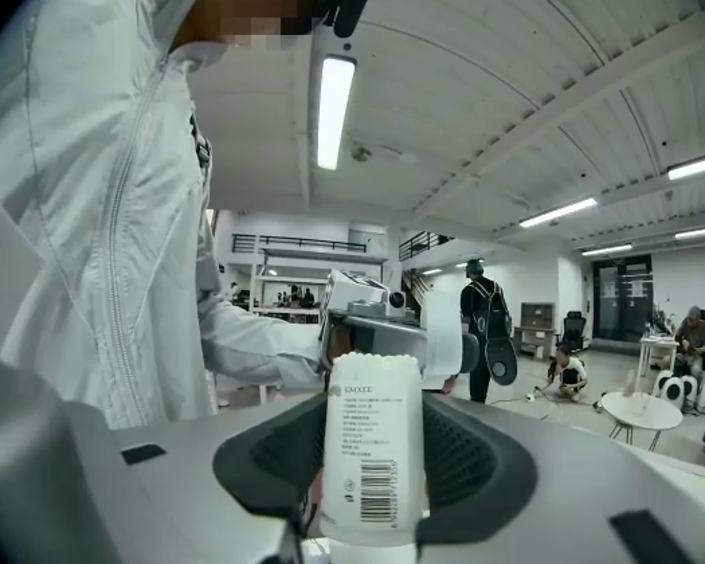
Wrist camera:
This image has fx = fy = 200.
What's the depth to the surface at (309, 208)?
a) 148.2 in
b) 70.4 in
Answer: a)
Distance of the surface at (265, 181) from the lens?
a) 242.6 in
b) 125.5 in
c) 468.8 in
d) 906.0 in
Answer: b)
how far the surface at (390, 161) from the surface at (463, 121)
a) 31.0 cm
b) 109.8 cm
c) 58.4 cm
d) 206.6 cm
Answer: b)
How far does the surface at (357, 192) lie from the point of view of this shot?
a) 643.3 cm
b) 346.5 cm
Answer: b)
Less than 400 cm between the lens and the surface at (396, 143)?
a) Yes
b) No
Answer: a)
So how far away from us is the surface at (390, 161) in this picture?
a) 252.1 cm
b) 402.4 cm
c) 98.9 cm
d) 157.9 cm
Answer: a)
